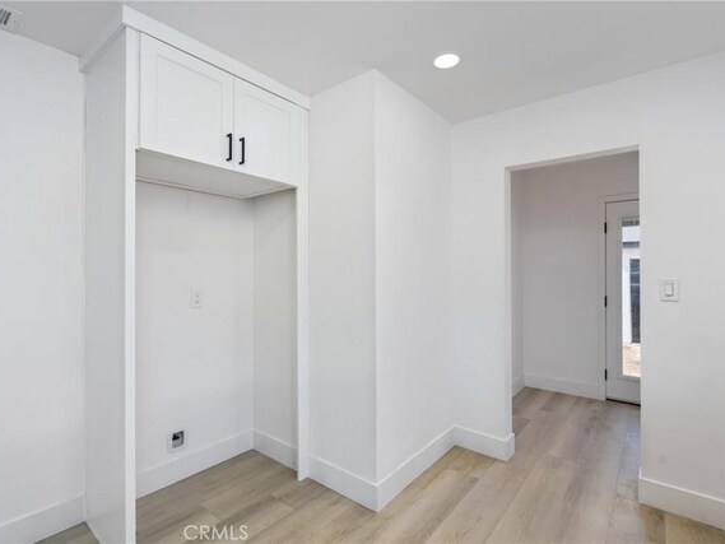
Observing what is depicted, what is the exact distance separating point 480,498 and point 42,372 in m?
2.54

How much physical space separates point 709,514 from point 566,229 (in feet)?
9.23

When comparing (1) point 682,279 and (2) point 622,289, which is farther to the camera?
(2) point 622,289

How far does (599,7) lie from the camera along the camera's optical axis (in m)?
1.69

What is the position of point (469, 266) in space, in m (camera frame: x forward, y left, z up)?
(2.95, -0.84, 0.04)

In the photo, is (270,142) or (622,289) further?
(622,289)

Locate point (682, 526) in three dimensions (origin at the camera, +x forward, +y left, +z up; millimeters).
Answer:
(2003, -1715, -1366)

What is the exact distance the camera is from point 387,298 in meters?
2.32

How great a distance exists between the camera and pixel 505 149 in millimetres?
2781

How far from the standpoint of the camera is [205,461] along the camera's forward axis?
2.67 metres

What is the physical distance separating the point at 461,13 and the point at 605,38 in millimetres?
797

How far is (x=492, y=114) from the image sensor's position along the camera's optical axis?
2.84 metres

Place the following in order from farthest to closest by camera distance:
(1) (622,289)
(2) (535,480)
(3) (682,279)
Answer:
(1) (622,289) → (2) (535,480) → (3) (682,279)

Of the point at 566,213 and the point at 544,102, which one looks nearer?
the point at 544,102

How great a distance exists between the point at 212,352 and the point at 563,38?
2.86 meters

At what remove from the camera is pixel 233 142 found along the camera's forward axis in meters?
2.13

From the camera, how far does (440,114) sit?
2.86m

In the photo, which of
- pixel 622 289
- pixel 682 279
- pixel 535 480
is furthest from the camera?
pixel 622 289

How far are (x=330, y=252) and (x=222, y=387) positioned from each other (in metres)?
1.30

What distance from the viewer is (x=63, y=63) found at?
208 cm

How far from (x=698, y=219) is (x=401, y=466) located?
2230 millimetres

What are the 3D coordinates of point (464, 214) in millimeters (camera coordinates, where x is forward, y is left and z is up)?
(2982, -803, 450)

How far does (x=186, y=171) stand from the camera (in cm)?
217
